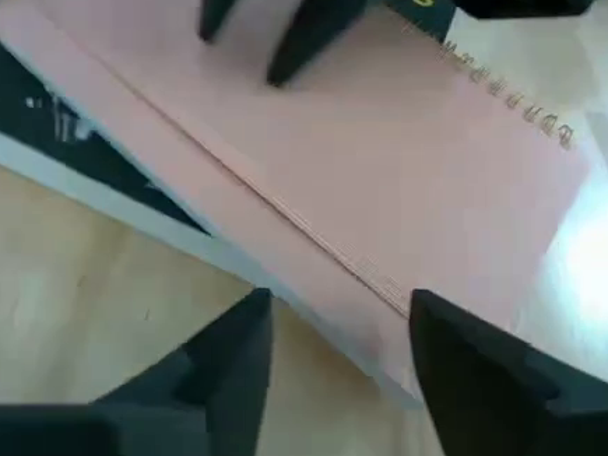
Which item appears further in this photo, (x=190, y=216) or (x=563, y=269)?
(x=563, y=269)

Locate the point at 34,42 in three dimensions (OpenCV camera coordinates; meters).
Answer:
(-0.084, -0.057, 0.142)

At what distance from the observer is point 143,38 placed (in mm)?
153

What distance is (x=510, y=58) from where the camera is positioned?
0.801 feet

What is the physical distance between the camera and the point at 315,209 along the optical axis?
13.7cm

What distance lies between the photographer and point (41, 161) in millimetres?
137

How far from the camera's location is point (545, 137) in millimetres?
182

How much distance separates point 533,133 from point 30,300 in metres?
0.185

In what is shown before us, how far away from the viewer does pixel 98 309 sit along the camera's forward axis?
12.6 centimetres

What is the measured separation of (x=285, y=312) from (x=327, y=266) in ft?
0.068

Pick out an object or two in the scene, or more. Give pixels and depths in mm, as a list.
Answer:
- darker book (46, 125): 141 mm

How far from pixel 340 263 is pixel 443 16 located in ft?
0.485

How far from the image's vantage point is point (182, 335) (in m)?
0.127

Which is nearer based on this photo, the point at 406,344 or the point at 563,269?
the point at 406,344

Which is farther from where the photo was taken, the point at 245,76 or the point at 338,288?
the point at 245,76

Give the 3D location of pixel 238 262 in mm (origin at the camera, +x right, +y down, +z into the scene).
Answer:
(-19, 10, 132)

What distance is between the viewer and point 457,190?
6.11 inches

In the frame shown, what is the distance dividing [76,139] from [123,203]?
0.026m
